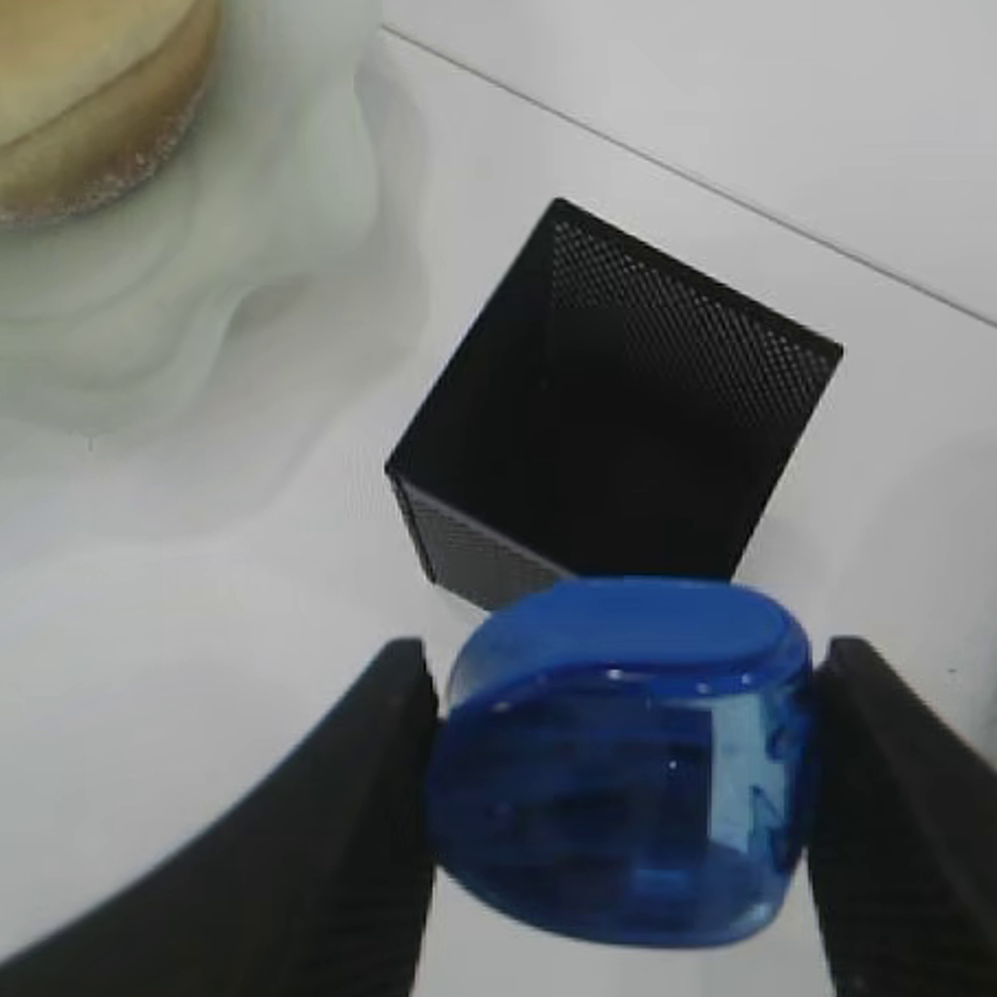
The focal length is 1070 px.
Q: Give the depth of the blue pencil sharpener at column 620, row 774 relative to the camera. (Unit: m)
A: About 0.108 metres.
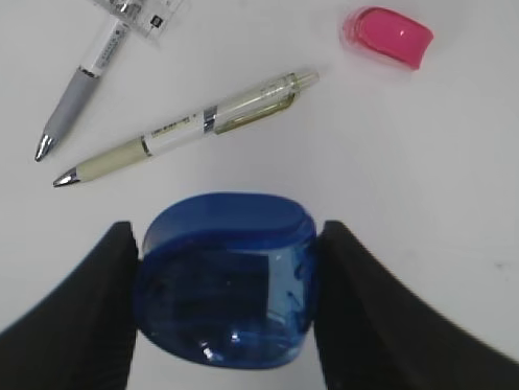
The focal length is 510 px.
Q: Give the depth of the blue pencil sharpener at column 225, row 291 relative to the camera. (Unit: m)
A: About 0.109 metres.
